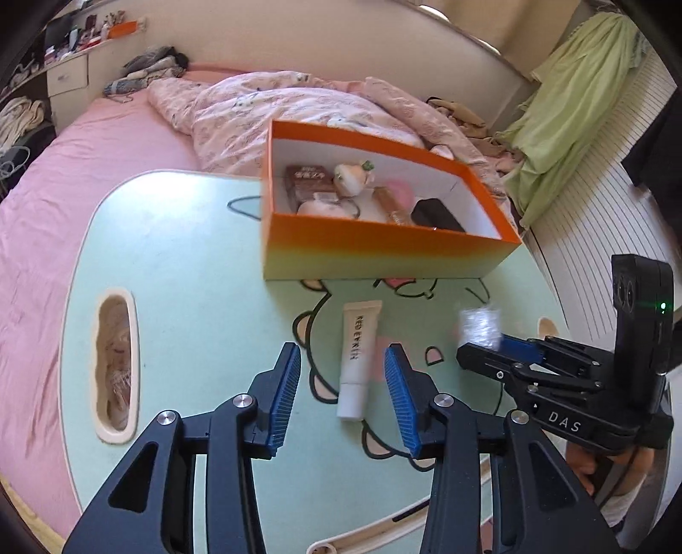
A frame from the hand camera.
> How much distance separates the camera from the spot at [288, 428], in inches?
5.5 in
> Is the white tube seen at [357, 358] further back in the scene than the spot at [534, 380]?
yes
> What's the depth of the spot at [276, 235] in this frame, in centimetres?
14.8 cm
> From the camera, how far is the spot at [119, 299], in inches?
5.4 in
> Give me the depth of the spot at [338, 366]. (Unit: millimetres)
170 mm
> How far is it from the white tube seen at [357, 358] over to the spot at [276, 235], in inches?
3.6 in
